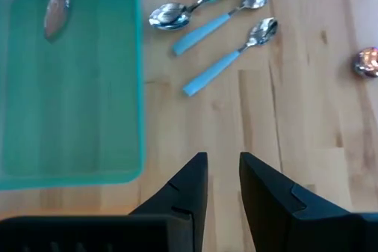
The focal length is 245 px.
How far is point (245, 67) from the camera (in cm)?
32.2
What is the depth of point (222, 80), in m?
0.32
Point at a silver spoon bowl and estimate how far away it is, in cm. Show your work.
Pixel: (56, 14)
Endpoints: (45, 13), (67, 17)
Span in the image = sqrt((67 - 45)^2 + (17 - 13)^2) = 22 px
Actual span ≈ 2.7 cm
Depth = focal length * actual span / span in the image = 245 * 2.7 / 22 = 30.1 cm
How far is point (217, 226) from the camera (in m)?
0.29
